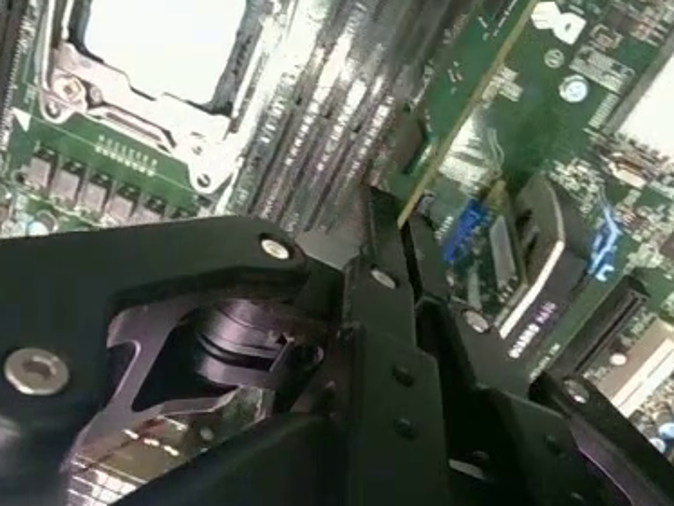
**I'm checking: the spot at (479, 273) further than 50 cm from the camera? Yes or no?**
No.

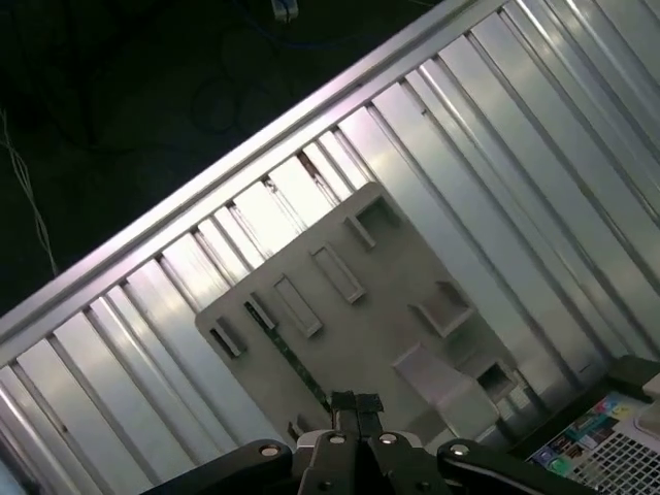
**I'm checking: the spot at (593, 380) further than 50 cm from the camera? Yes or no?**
No.

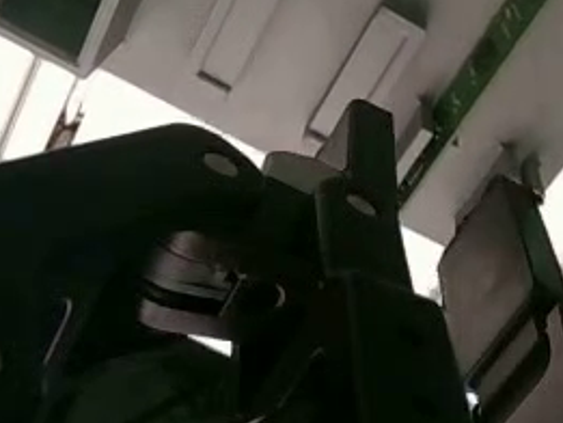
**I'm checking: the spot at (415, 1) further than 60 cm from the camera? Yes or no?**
No.

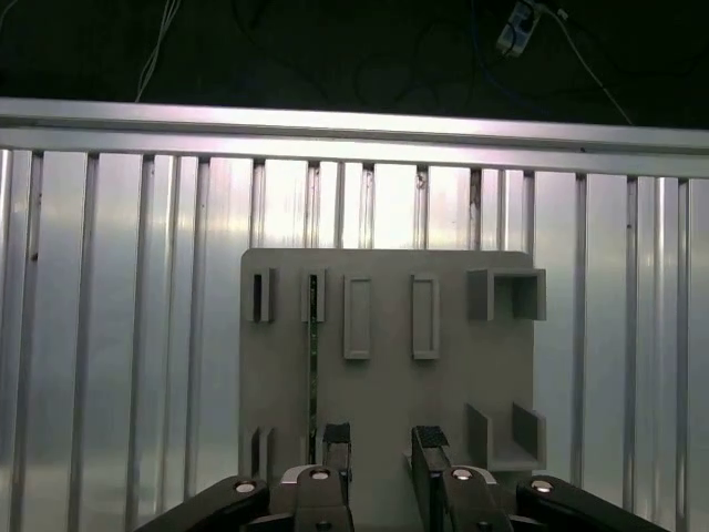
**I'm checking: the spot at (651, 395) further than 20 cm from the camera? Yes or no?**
Yes.

